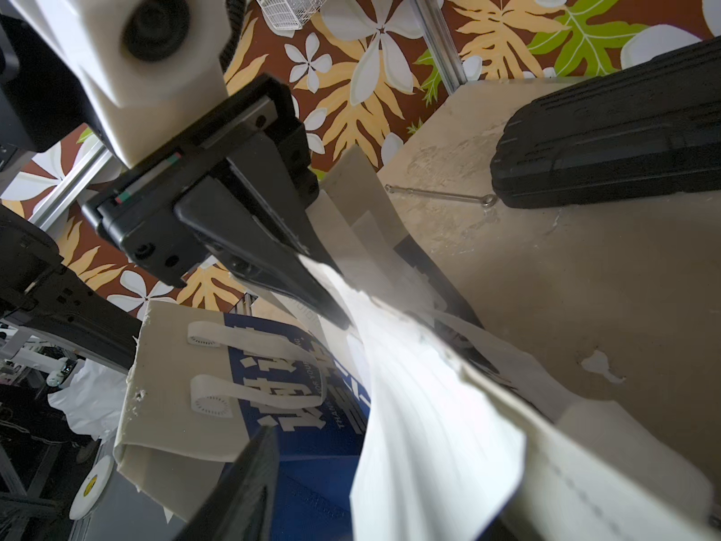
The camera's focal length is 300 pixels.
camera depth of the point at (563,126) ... 14.3in
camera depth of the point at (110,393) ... 28.2in
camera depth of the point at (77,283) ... 14.1in
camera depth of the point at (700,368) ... 9.6in
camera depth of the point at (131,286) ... 26.0in
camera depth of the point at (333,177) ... 7.9in
